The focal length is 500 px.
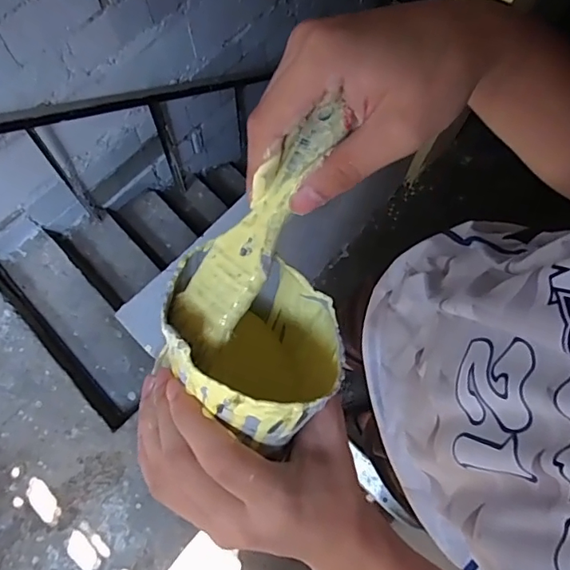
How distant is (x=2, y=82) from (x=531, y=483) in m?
2.011

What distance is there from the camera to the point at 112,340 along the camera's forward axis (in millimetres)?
2231

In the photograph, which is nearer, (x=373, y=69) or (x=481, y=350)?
(x=373, y=69)

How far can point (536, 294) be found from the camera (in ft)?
1.025

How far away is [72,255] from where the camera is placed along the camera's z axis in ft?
7.896

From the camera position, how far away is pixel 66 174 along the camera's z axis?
223.0cm

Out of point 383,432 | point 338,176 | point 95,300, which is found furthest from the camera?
point 95,300

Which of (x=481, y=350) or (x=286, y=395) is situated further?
(x=481, y=350)

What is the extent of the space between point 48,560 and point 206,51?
7.451 ft

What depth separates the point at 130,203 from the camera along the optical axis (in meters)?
2.706

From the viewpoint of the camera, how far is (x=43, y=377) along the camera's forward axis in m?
2.004

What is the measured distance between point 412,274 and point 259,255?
16.45 inches

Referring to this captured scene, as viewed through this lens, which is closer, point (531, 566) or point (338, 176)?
point (338, 176)

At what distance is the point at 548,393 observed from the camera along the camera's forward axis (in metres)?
0.299

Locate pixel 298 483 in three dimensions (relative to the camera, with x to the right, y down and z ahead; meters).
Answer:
(0.006, 0.095, 0.254)

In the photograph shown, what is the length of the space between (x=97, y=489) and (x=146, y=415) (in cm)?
187.8

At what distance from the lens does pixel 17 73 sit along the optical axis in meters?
1.734

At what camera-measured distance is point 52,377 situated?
2005 millimetres

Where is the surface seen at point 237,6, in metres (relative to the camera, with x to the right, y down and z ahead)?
(-0.241, -1.411, 2.399)

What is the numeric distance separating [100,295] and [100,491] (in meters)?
0.830

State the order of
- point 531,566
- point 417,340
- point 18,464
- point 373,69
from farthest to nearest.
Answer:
point 18,464
point 417,340
point 531,566
point 373,69

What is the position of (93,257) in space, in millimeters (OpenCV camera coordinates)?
(-986, -152, 2522)

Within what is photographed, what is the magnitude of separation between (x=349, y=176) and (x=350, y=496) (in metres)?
0.173
